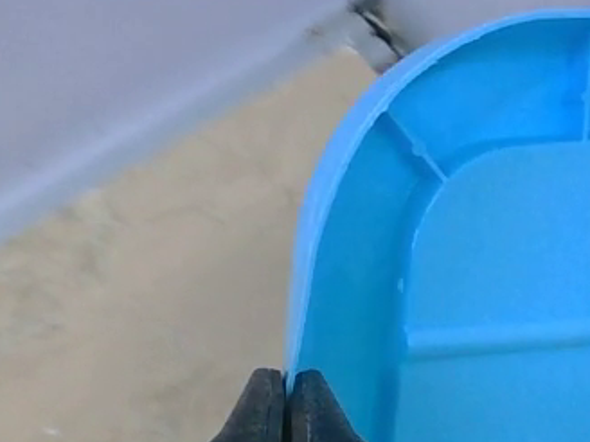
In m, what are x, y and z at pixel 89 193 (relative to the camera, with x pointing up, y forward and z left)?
(0.018, 0.523, 0.137)

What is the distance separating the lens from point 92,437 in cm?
43.2

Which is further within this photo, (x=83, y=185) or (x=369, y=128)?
(x=83, y=185)

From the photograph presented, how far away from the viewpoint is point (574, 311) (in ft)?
0.586

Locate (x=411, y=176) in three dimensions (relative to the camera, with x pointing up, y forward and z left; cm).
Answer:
(0.9, 16.7, -2.5)

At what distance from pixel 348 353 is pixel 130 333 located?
0.326 meters

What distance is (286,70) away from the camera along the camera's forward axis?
55.5 centimetres

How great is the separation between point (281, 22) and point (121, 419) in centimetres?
29.4

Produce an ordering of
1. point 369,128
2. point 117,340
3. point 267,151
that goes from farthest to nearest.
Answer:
1. point 267,151
2. point 117,340
3. point 369,128

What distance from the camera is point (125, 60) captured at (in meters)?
0.512

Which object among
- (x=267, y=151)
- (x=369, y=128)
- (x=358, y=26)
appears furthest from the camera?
(x=358, y=26)

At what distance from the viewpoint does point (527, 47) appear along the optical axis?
168mm

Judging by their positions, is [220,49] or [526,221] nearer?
[526,221]

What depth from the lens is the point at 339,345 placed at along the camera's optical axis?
15.4cm

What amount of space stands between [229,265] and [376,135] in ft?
1.061

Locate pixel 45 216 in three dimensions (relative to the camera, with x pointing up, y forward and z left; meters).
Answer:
(0.002, 0.519, 0.165)

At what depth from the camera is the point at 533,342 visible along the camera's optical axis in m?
0.176

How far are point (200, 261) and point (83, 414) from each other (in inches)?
4.50

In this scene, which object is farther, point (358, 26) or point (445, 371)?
point (358, 26)

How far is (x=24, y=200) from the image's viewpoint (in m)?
0.535

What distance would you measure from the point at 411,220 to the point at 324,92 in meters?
0.370

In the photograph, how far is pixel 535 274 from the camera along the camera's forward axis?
0.176 m

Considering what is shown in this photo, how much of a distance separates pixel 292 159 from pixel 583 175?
1.105 feet
